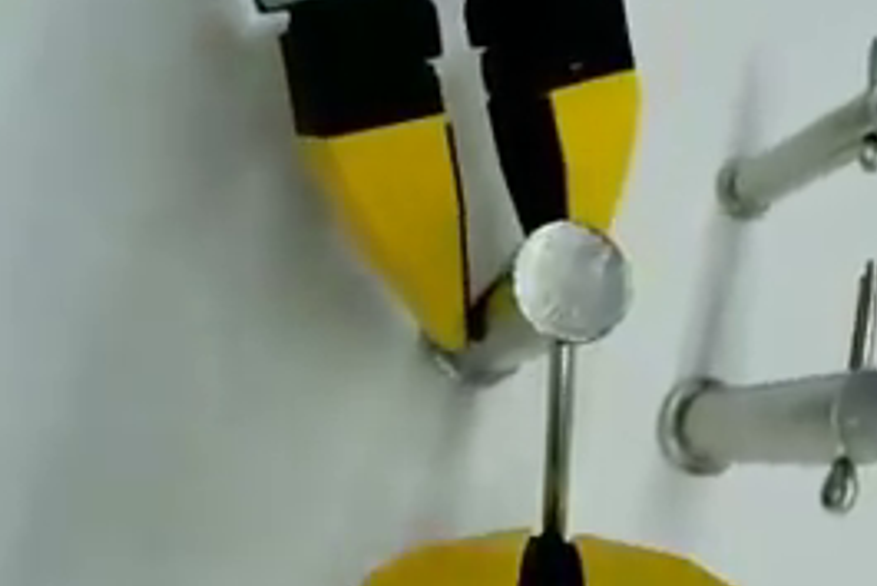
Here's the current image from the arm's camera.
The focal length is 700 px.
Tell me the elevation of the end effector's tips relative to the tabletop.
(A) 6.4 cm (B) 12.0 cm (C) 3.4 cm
(C)

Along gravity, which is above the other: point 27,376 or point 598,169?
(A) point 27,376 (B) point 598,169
(B)

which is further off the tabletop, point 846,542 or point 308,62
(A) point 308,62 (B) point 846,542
(A)

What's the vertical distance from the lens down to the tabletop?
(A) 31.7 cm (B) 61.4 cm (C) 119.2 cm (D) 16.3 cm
(D)

